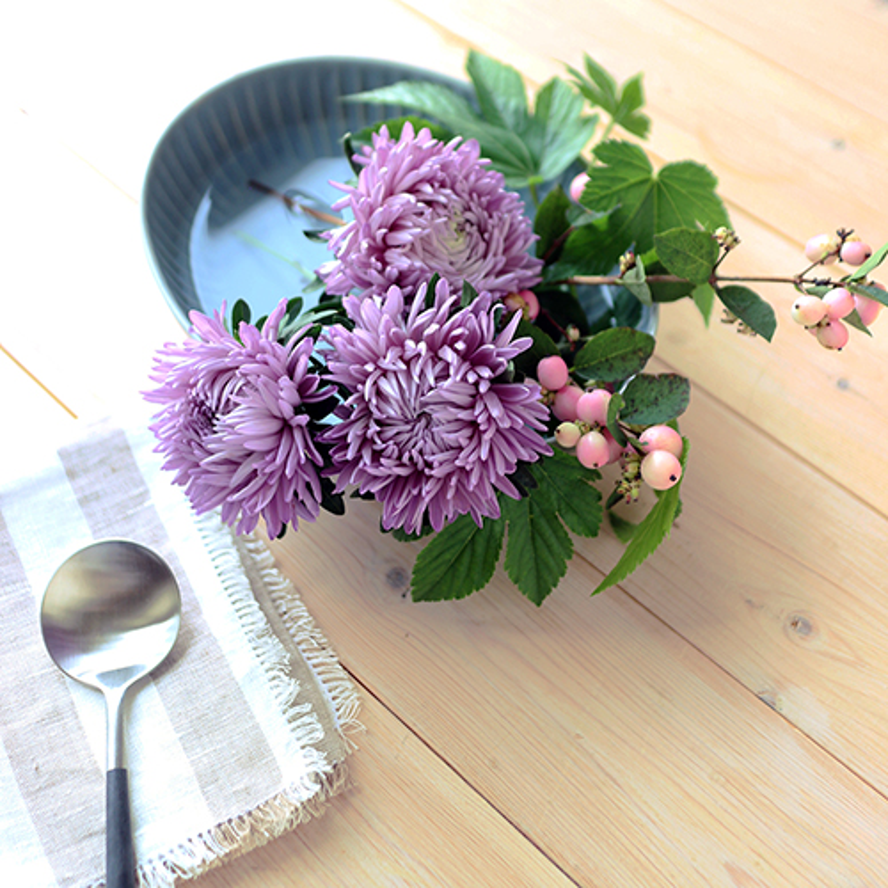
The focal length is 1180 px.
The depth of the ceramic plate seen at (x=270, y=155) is 61 cm.
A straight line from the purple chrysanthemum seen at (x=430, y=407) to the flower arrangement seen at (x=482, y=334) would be 3 cm long.
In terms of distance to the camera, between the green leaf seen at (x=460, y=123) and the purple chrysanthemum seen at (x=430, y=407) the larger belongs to the green leaf.
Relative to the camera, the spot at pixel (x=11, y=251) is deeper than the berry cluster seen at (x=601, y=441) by 16 cm.
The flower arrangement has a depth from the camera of 41 cm.
